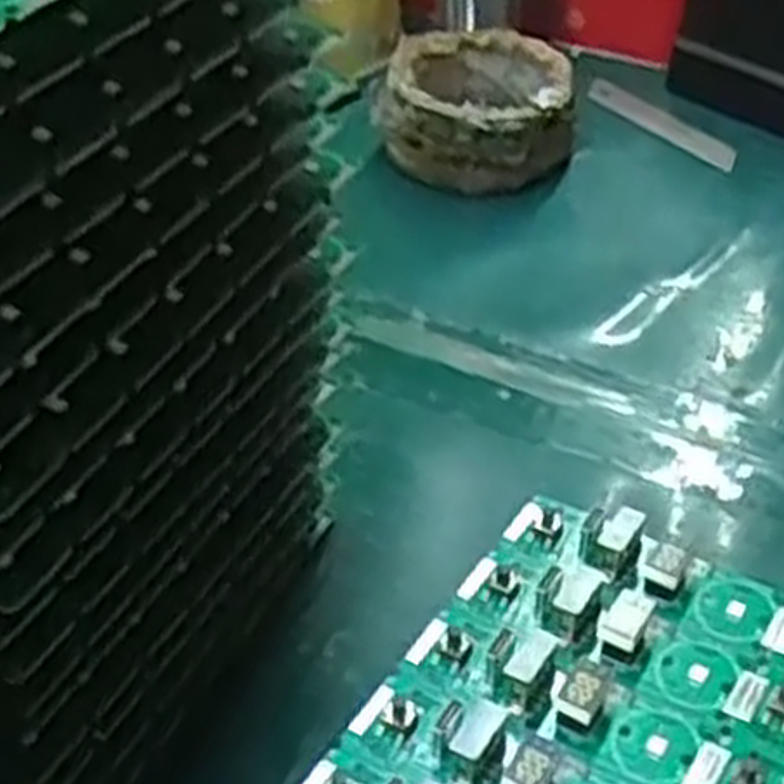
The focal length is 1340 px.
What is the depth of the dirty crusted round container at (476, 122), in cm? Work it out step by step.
Edges: (377, 111), (574, 111)
Real size ≈ 9.1 cm
Size in the image = 574 - 377 = 197 px
Depth = focal length × real size / size in the image = 1340 × 9.1 / 197 = 61.9 cm
